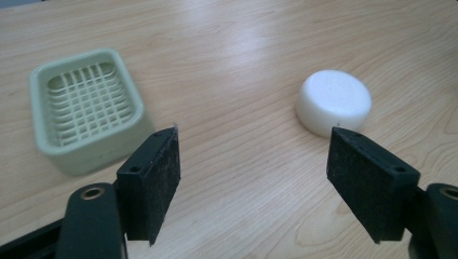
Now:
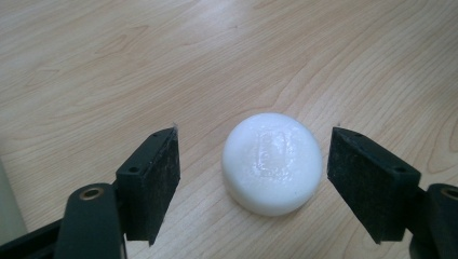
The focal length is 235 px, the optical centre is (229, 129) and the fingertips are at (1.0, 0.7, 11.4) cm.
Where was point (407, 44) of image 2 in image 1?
[429, 57]
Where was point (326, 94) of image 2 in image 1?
[367, 78]
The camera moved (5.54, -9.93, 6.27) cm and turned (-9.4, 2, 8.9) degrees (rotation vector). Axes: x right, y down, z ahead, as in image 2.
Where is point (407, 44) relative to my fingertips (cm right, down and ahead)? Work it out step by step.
In image 1: (429, 57)
Lens distortion: small
Corrected for the turn = (429, 57) rotated by (9.4, -2, -8.9) degrees = (413, -17)
Disparity in y = -17 - 44 = -61 px
Pixels from centre = -17 - 129 = -146 px
Depth = (focal length · move down - pixels from centre · move ahead) / disparity = (235 · (-9.93) - (-146) · 6.27) / (-61) = (-2333.55 - (-915.42)) / (-61) = -1418.13 / (-61) = 23.2 cm
Right of the camera ≈ 17.8 cm
Down from the camera ≈ -8.5 cm
From the fingertips = (right, down, depth) - fingertips = (17.8, -8.5, 23.2) - (1.0, 0.7, 11.4) = (16.8, -9.2, 11.8) cm
Would closing now pinch that exact spot? no
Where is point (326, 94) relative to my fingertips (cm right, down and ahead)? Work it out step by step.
In image 1: (367, 78)
Lens distortion: small
Corrected for the turn = (367, 78) rotated by (9.4, -2, -8.9) degrees = (351, 16)
Disparity in y = 16 - 94 = -78 px
Pixels from centre = 16 - 129 = -113 px
Depth = (focal length · move down - pixels from centre · move ahead) / disparity = (235 · (-9.93) - (-113) · 6.27) / (-78) = (-2333.55 - (-708.51)) / (-78) = -1625.04 / (-78) = 20.8 cm
Right of the camera = (x - centre x) · depth / focal length = (326 - 229) · 20.8 / 235 = 8.6 cm
Down from the camera = (y - centre y) · depth / focal length = (94 - 129) · 20.8 / 235 = -3.1 cm
From the fingertips = (right, down, depth) - fingertips = (8.6, -3.1, 20.8) - (1.0, 0.7, 11.4) = (7.6, -3.8, 9.4) cm
Would closing now pinch that exact spot? no
